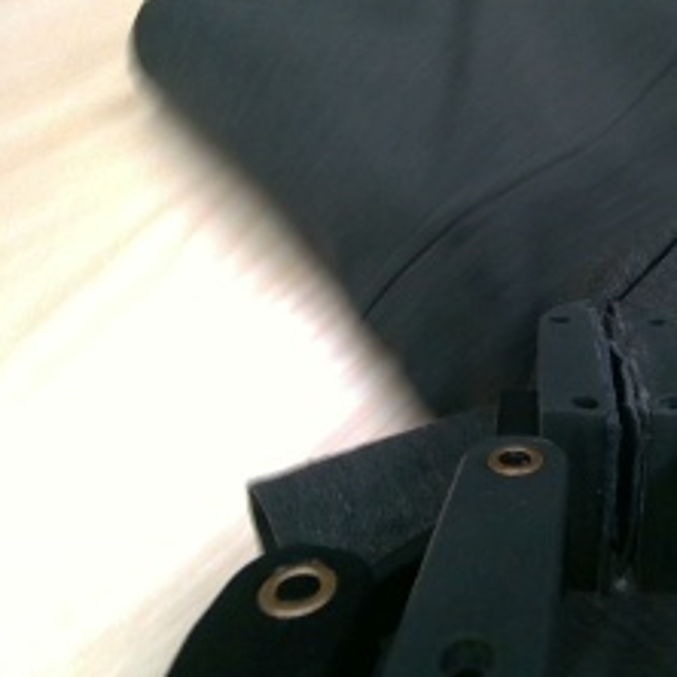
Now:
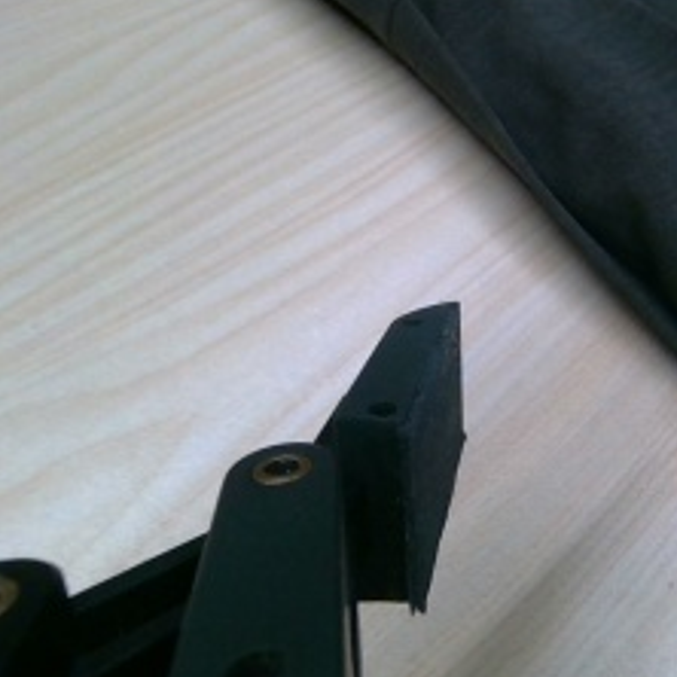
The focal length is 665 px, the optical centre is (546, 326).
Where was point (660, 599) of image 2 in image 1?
out of view
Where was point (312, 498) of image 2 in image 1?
on the gripper
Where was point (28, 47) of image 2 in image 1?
[79, 223]
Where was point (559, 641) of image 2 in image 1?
out of view
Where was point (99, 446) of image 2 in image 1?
out of view
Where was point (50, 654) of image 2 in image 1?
on the gripper
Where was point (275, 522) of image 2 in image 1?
on the gripper
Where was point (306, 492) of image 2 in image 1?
on the gripper
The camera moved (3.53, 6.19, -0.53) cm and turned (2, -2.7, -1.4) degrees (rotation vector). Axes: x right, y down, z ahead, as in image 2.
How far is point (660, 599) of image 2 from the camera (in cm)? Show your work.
In image 1: out of view, so can't triangulate
Estimated depth: about 14.5 cm
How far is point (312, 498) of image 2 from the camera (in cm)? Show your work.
In image 1: it moves with the camera, so can't triangulate
Estimated depth: about 6.5 cm
